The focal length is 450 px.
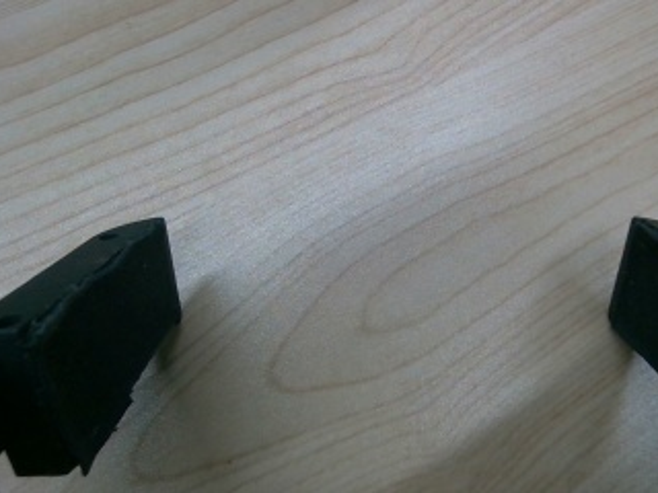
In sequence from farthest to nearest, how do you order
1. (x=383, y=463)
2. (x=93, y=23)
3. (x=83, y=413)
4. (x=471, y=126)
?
(x=93, y=23) > (x=471, y=126) > (x=383, y=463) > (x=83, y=413)

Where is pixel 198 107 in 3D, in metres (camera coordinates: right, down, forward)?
(-0.036, -0.038, 0.126)

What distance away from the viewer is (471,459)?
89mm

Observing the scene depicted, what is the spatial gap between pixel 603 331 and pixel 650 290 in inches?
1.02

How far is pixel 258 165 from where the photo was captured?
0.118 meters

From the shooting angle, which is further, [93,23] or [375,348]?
[93,23]

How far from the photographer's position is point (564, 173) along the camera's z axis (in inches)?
4.41

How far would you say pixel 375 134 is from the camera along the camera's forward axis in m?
0.119

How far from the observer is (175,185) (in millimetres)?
117

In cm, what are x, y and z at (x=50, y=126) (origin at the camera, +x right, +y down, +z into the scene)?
(-7.5, -3.2, 12.6)

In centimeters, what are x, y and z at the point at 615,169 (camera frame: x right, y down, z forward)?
(7.6, -2.0, 11.1)

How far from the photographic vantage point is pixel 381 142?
11.8 cm

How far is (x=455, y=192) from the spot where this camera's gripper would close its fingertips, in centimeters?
2.1

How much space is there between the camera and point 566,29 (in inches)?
5.14

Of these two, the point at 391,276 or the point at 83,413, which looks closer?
the point at 83,413

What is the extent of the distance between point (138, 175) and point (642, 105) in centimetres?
13.9

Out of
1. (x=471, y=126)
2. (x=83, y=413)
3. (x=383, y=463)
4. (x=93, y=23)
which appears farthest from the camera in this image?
(x=93, y=23)

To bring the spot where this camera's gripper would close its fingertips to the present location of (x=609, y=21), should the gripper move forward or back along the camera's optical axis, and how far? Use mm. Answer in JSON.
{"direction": "forward", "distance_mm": 20}

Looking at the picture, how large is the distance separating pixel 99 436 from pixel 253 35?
0.113m

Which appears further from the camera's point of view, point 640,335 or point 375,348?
point 375,348

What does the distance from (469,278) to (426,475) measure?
0.143ft

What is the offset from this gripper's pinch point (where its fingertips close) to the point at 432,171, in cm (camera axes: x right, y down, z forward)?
(0.8, -2.2, 0.4)

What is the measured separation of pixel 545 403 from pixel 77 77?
14.9 cm

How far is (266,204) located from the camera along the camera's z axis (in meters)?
0.113

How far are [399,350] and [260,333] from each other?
3.1 cm

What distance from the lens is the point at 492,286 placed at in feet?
0.334

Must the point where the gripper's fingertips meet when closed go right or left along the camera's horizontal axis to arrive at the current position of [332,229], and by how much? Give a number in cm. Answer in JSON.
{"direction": "left", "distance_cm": 1.8}
